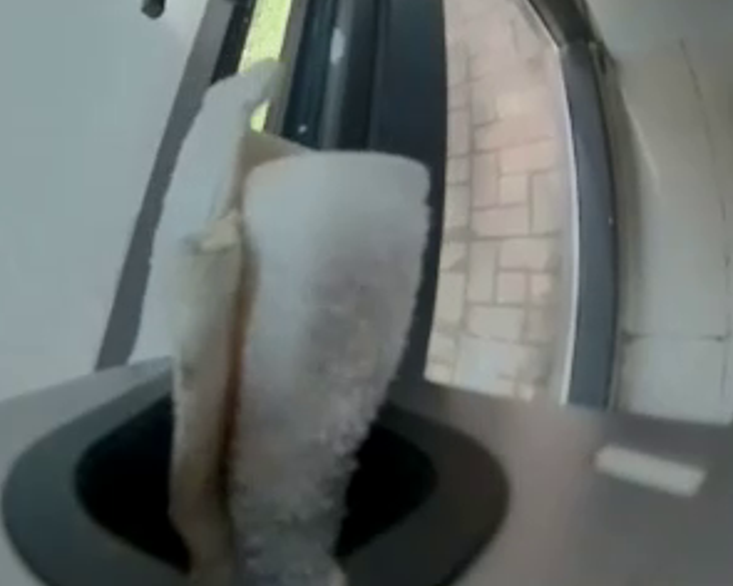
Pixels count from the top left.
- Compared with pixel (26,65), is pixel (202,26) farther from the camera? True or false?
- True
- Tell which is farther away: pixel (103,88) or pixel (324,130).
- Pixel (103,88), I'd say.
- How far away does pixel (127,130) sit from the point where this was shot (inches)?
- That's 7.1 inches.
